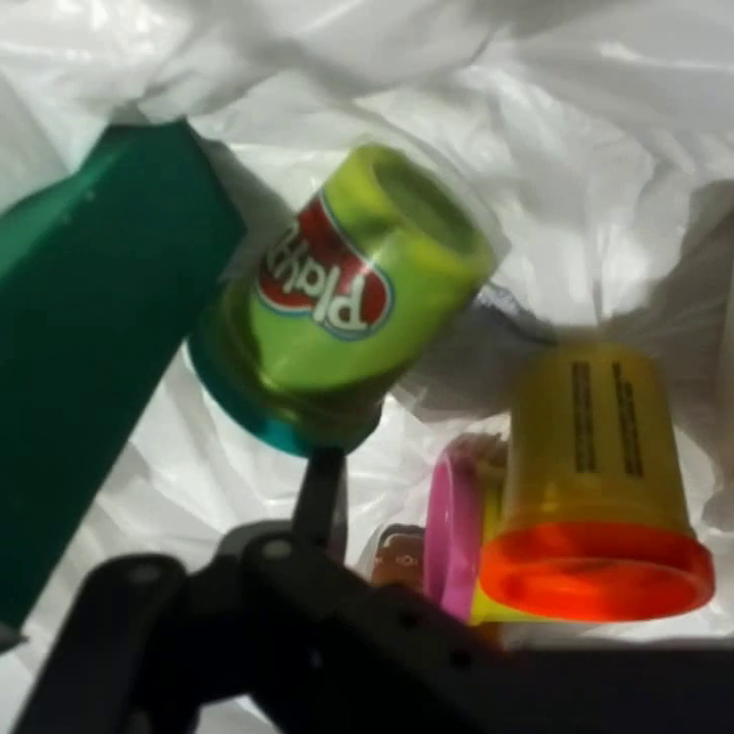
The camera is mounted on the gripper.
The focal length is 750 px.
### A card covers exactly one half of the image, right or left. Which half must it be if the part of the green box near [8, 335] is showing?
right

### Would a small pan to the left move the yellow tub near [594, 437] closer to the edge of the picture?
yes

